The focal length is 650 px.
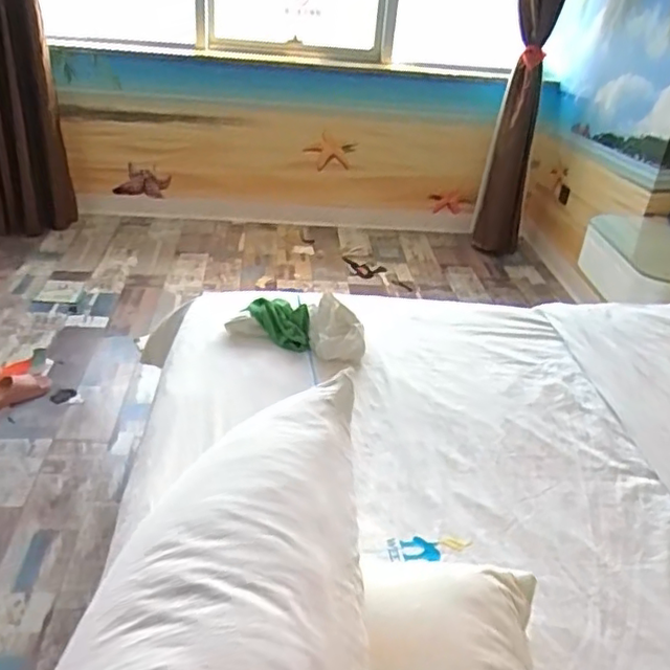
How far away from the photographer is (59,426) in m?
1.830

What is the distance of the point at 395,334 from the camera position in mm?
1550

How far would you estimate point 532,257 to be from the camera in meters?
2.788

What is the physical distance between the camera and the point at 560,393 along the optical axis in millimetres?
1394

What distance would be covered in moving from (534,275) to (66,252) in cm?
192.9

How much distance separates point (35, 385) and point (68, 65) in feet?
4.401

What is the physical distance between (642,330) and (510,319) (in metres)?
0.322

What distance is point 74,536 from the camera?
153.9 cm

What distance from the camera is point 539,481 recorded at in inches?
46.01

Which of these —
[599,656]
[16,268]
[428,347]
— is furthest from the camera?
[16,268]

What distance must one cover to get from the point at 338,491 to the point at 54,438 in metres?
1.351

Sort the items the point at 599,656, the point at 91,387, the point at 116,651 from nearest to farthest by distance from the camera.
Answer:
1. the point at 116,651
2. the point at 599,656
3. the point at 91,387

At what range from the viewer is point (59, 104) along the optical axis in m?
2.595

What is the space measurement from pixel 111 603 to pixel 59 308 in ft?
6.325

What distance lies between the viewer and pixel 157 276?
2.569 m

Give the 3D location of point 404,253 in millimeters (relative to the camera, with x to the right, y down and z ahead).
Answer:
(310, -361, 2879)

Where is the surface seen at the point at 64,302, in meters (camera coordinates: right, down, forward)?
(-0.979, -0.119, 2.343)

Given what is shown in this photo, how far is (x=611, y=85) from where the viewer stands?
2452mm

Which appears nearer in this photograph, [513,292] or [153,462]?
[153,462]

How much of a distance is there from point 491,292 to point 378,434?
164.5 cm

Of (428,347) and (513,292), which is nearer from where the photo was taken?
(428,347)

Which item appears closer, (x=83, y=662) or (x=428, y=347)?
(x=83, y=662)

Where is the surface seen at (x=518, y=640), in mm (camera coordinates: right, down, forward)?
(220, 365, 775)
